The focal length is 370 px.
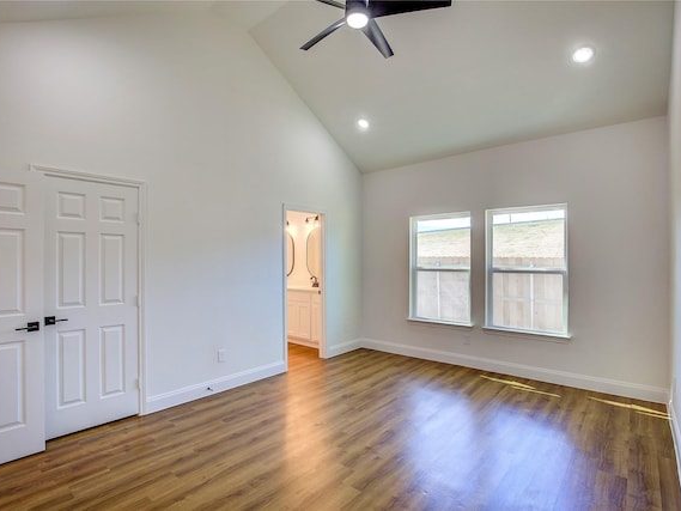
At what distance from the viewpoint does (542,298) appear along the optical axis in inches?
181

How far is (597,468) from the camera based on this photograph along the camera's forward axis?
2680mm

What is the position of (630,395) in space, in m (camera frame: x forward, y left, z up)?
(4.01, -3.03, -1.47)

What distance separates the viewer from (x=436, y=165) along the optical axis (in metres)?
5.42

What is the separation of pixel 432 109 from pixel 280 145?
1.95m

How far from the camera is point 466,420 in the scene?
3.43 meters

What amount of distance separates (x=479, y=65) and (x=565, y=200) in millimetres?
1841

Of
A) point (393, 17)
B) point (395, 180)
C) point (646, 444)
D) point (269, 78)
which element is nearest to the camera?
point (646, 444)

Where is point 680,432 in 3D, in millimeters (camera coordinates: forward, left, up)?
(2749, -2429, -1269)

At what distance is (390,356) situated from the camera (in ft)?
18.7

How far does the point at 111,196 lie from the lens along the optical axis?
327 cm

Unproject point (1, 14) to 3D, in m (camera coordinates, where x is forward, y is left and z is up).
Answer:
(2.55, 2.42, 1.72)

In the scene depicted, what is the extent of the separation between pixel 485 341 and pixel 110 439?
4.30 metres

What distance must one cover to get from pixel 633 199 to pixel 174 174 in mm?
4775

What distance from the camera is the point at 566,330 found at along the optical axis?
4398mm

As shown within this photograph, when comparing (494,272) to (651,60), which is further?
(494,272)

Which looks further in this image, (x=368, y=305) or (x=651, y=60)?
(x=368, y=305)

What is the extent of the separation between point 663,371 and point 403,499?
129 inches

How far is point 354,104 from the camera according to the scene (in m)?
4.87

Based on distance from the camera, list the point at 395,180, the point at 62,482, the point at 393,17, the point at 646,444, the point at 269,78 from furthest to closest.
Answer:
the point at 395,180 > the point at 269,78 > the point at 393,17 > the point at 646,444 > the point at 62,482

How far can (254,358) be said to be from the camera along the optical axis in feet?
14.7

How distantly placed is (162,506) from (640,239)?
4.83m

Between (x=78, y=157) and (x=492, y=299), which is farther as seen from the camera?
(x=492, y=299)
